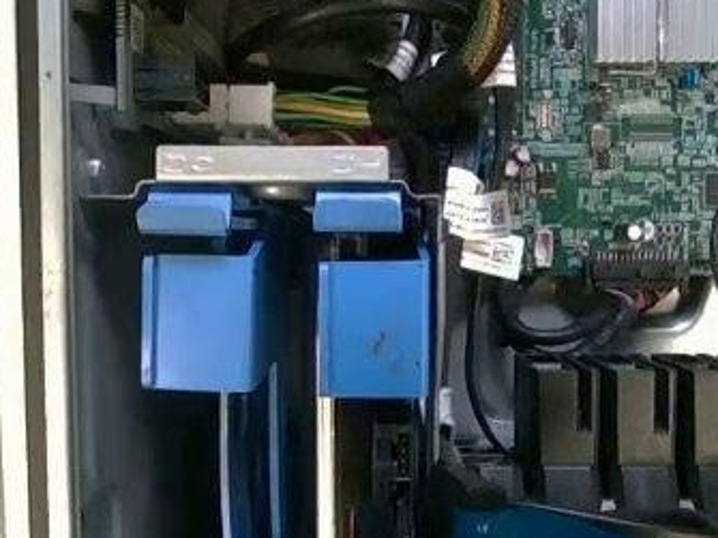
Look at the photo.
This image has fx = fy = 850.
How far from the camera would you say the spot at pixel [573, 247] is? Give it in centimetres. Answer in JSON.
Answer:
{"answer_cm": 29.9}
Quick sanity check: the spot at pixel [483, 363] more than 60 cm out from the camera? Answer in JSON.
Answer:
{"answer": false}
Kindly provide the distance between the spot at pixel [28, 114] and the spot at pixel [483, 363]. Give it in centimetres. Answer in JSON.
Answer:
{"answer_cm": 19.7}
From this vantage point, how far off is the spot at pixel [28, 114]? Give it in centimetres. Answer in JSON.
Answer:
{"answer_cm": 15.0}
